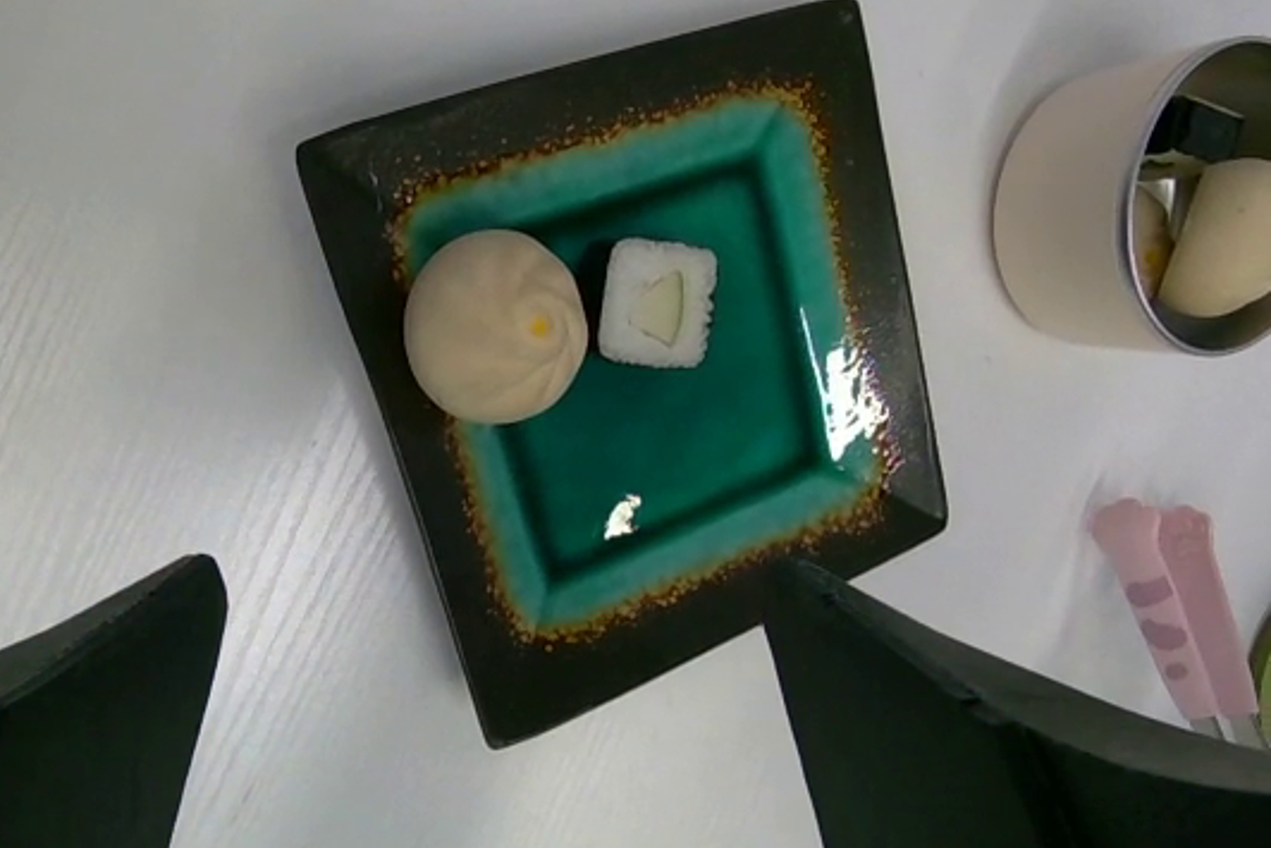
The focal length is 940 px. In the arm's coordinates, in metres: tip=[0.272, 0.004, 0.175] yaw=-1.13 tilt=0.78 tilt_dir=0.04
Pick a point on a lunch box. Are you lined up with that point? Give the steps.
Lunch box: at (1078, 187)
Spot straight below the gripper: (319, 439)
Gap right in the image ≈ 0.272 m
Gap up in the image ≈ 0.089 m
Image right, in the arm's axes = (cos(yaw), sin(yaw)) = (cos(-1.13), sin(-1.13)) = (0.427, -0.904)
Image up, in the arm's axes = (-sin(yaw), cos(yaw)) = (0.904, 0.427)
Move = gap right × image right + gap up × image up = 0.272 × (0.427, -0.904) + 0.089 × (0.904, 0.427) = (0.197, -0.208) m
Goal = tip + move = (0.272, 0.004) + (0.197, -0.208) = (0.469, -0.204) m
Distance to move = √(0.197² + (-0.208)²) = 0.286 m
Lined up (within 0.02 m)? 0.286 ≥ 0.02, so no
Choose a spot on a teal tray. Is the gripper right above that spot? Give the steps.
Teal tray: at (863, 237)
Spot straight below the gripper: (319, 439)
Gap right in the image ≈ 0.197 m
Gap up in the image ≈ 0.070 m
Image right, in the arm's axes = (cos(yaw), sin(yaw)) = (cos(-1.13), sin(-1.13)) = (0.427, -0.904)
Image up, in the arm's axes = (-sin(yaw), cos(yaw)) = (0.904, 0.427)
Move = gap right × image right + gap up × image up = 0.197 × (0.427, -0.904) + 0.070 × (0.904, 0.427) = (0.147, -0.148) m
Goal = tip + move = (0.272, 0.004) + (0.147, -0.148) = (0.419, -0.144) m
Distance to move = √(0.147² + (-0.148)²) = 0.209 m
Lined up (within 0.02 m)? 0.209 ≥ 0.02, so no
